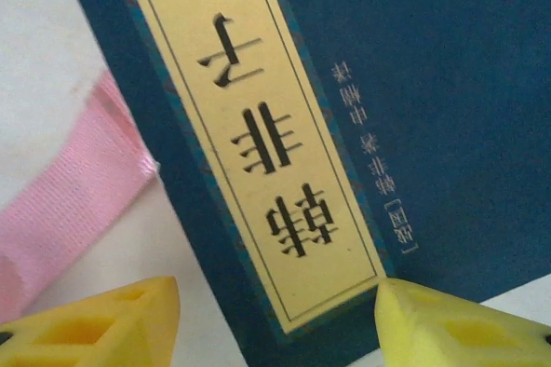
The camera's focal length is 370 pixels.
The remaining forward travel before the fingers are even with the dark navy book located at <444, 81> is 2.3 cm.
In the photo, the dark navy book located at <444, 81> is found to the right of the gripper.
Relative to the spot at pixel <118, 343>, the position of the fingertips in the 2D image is higher.
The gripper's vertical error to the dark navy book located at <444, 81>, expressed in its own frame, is 5.0 cm up.
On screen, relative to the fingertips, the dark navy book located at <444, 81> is higher.
